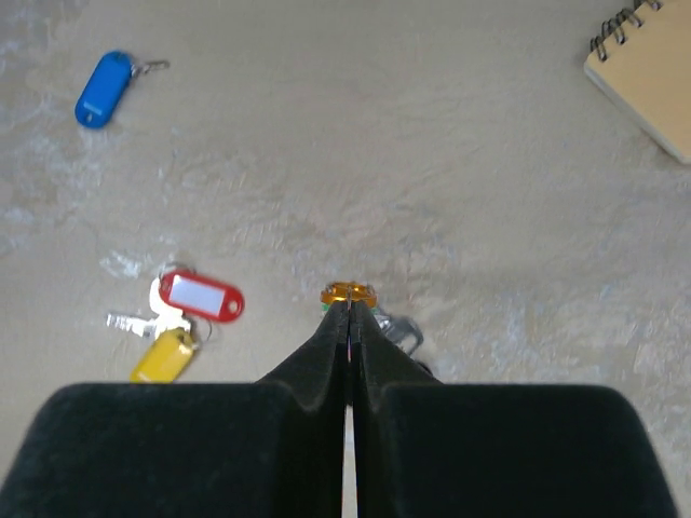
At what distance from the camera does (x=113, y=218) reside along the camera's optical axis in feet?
0.81

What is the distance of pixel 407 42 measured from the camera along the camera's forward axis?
9.41 inches

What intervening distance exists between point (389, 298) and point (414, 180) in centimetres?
6.7

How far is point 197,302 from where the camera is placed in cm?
23.9

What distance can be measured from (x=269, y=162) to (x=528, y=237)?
0.15 metres

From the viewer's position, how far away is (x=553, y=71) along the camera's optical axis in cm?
23.4

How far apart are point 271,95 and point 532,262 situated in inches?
6.90

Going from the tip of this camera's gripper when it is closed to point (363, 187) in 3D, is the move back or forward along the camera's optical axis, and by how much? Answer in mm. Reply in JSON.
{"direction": "forward", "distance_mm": 89}

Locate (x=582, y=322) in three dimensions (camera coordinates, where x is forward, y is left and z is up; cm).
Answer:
(23.1, -12.6, -3.2)

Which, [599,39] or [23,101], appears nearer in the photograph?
[599,39]

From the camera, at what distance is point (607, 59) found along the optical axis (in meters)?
0.22

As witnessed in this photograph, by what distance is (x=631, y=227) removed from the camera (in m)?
0.23

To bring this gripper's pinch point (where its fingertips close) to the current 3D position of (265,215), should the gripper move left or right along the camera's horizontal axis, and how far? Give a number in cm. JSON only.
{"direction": "left", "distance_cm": 4.9}

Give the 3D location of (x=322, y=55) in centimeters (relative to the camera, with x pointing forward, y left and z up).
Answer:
(24.2, 1.7, 12.0)

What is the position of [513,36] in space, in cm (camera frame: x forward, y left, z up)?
(23.6, -9.0, 12.8)

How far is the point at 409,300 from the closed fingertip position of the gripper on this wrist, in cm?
9.3

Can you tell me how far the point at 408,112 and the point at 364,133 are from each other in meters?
0.03

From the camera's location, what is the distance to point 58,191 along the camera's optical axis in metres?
0.25

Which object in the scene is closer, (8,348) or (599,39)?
(599,39)

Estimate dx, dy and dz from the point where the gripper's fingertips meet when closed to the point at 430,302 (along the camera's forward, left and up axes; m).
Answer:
(0.086, -0.044, -0.005)

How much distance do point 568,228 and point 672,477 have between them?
145mm

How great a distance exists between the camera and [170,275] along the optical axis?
9.41 inches

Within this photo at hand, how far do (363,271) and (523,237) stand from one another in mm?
90

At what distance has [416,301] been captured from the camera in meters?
0.24
